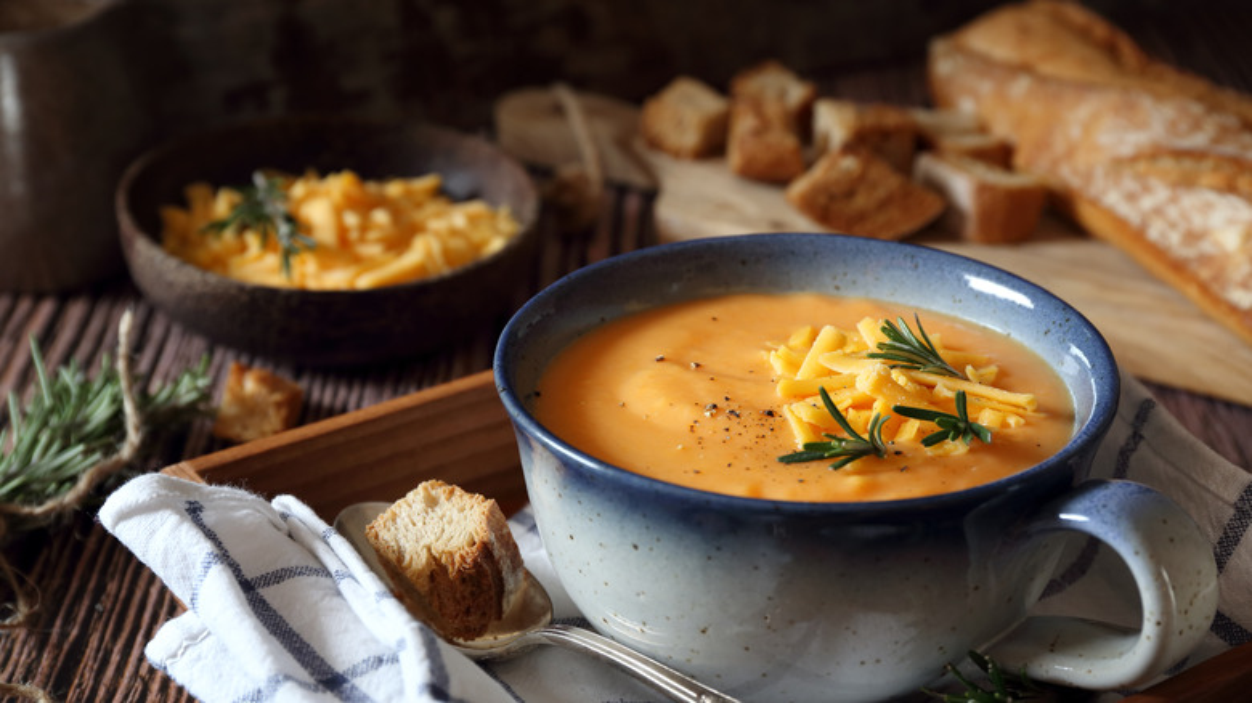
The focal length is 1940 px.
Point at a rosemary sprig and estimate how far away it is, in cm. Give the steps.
Location: (841, 443)
Edges: (779, 458), (882, 432)
Apparent size = √((882 - 779)² + (458 - 432)²) = 106 px
Actual size ≈ 2.0 cm
Depth = focal length × actual size / apparent size = 1940 × 2.0 / 106 = 36.6 cm
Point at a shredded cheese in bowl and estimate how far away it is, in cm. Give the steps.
Location: (341, 231)
Edges: (164, 235), (520, 228)
Apparent size = √((520 - 164)² + (235 - 228)²) = 356 px
Actual size ≈ 11.0 cm
Depth = focal length × actual size / apparent size = 1940 × 11.0 / 356 = 59.9 cm
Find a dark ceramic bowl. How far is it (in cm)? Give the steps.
Location: (328, 310)
Edges: (122, 233), (533, 249)
Apparent size = √((533 - 122)² + (249 - 233)²) = 411 px
Actual size ≈ 12.2 cm
Depth = focal length × actual size / apparent size = 1940 × 12.2 / 411 = 57.6 cm
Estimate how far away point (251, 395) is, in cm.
53.4
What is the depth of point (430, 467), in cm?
45.1
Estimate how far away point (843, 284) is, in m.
0.45
